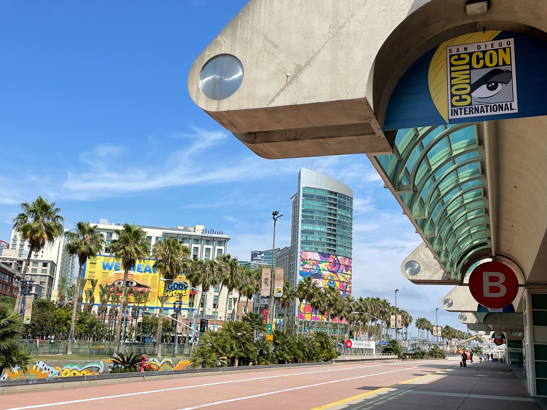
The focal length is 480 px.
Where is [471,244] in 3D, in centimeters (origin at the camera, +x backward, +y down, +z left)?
(-1869, 153, -773)

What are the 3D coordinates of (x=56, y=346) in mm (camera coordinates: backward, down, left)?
(-42656, 12638, 19347)

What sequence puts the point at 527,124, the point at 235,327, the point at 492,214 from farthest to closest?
the point at 235,327, the point at 492,214, the point at 527,124

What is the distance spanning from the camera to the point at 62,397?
13000 millimetres

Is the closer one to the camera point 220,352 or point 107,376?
point 107,376

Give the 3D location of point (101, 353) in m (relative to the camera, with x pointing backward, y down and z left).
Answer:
(-47.62, 14.80, 17.07)

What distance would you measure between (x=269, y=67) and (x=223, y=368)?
74.6ft

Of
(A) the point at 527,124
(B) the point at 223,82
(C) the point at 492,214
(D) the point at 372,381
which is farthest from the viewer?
(D) the point at 372,381

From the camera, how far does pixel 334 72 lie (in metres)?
4.34

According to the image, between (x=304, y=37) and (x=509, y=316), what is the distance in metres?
37.7

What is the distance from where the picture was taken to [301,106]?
438 cm

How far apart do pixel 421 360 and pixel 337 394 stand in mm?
61421

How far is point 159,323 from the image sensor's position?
192 ft

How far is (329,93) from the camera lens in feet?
14.1

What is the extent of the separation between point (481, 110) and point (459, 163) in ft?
19.9

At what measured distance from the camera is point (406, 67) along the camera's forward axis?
4766mm

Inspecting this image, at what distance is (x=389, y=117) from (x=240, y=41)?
1.66 meters

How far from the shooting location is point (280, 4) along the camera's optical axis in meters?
4.72

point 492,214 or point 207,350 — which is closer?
point 492,214

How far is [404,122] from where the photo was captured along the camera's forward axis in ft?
15.6

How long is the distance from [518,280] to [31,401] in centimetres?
1750

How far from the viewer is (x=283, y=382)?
70.0ft

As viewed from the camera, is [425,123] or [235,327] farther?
[235,327]
